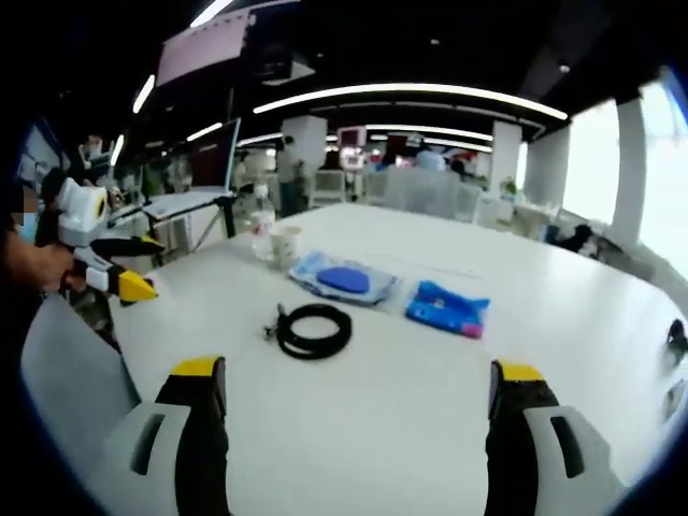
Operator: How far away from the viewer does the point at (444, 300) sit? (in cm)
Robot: 36.3
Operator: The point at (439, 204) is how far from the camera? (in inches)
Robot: 49.5
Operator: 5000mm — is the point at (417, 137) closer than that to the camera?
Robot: yes
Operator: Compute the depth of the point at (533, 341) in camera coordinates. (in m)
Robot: 0.279
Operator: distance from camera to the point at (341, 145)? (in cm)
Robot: 344.9
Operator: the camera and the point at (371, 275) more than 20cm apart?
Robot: yes
